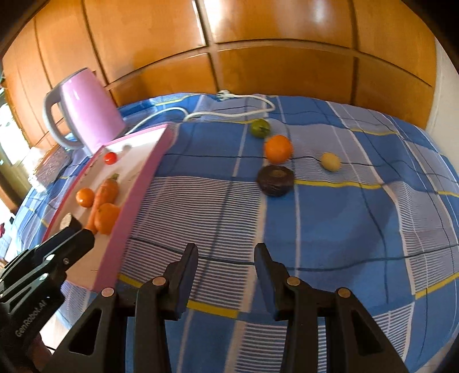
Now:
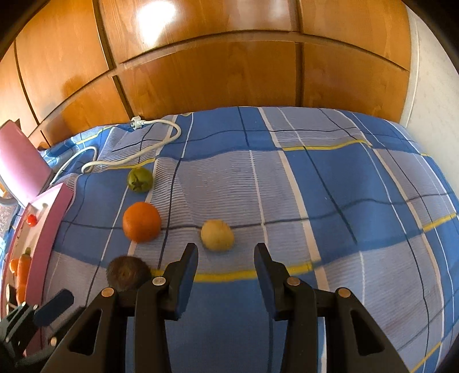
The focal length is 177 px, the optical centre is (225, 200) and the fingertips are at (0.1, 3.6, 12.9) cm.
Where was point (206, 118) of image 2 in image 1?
[290, 101]
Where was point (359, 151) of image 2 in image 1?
[395, 138]
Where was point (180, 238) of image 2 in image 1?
[305, 162]
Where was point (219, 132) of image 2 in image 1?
[305, 111]
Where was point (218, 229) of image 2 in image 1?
[333, 158]
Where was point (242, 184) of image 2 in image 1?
[333, 142]
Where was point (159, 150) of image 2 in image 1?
[266, 114]
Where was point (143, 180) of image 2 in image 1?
[266, 128]
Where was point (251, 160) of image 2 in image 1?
[334, 131]
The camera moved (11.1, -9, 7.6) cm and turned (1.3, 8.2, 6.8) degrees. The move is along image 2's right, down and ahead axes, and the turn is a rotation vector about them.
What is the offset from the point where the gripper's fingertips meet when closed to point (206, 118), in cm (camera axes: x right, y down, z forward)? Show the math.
Match in image 1: (290, 101)
Lens distortion: too large to triangulate
Depth by eye ≈ 30.1 cm
Right of the camera ≈ -3.6 cm
Down from the camera ≈ -15.1 cm
Offset = (right, down, depth) - fingertips = (-3.6, -15.1, 30.1) - (0.1, 3.6, 12.9) = (-3.7, -18.7, 17.2) cm
Between the fingers? no
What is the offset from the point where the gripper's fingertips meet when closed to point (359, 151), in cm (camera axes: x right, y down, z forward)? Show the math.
Match in image 1: (395, 138)
Lens distortion: too large to triangulate
Depth by eye ≈ 18.7 cm
Right of the camera ≈ 18.6 cm
Down from the camera ≈ -6.8 cm
Offset = (right, down, depth) - fingertips = (18.6, -6.8, 18.7) - (0.1, 3.6, 12.9) = (18.5, -10.4, 5.8) cm
Between the fingers? no
